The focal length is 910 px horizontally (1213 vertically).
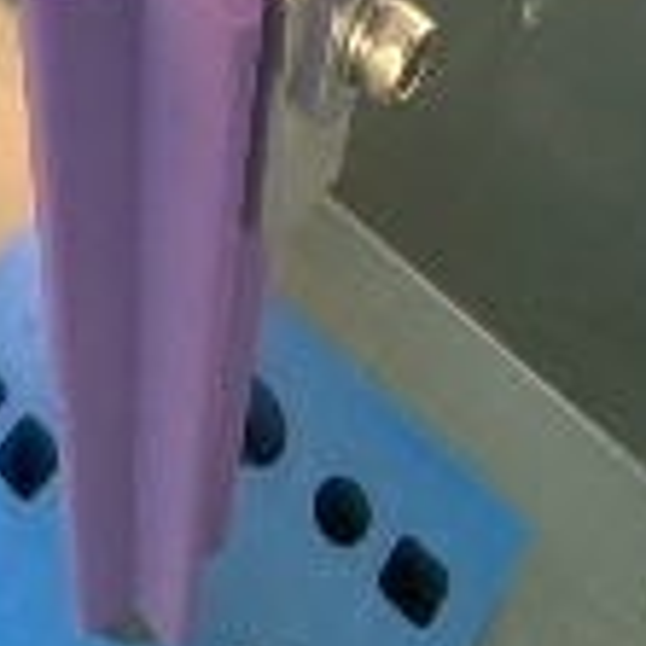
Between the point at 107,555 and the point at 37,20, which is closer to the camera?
the point at 37,20

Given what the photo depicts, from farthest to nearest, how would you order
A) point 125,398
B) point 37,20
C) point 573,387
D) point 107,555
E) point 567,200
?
point 573,387
point 567,200
point 107,555
point 125,398
point 37,20

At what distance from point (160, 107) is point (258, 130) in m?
0.014

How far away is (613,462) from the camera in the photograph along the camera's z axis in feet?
1.472

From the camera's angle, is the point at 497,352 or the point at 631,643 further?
the point at 497,352

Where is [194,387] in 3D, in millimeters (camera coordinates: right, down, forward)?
(-21, 8, 150)

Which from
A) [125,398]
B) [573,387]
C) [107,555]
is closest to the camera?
[125,398]

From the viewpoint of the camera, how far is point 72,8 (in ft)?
0.353

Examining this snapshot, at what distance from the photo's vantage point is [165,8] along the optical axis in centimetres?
11.1

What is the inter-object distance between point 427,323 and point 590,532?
0.333ft

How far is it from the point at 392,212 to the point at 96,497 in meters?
0.307

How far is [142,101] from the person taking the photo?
0.398 feet

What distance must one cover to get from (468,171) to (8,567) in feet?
0.774

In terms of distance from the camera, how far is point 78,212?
0.420 feet

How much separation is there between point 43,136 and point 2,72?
15.87 inches

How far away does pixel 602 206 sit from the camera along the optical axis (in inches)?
15.33

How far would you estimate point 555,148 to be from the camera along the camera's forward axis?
0.387 m

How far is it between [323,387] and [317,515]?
39 mm

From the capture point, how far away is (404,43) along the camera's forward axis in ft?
0.376

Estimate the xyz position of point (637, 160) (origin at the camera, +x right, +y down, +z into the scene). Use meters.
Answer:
(0.116, -0.047, 0.369)

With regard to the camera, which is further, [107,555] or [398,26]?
[107,555]

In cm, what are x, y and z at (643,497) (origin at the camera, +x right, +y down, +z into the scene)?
(14.1, 5.9, 44.3)

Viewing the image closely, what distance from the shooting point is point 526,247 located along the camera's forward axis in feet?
1.390
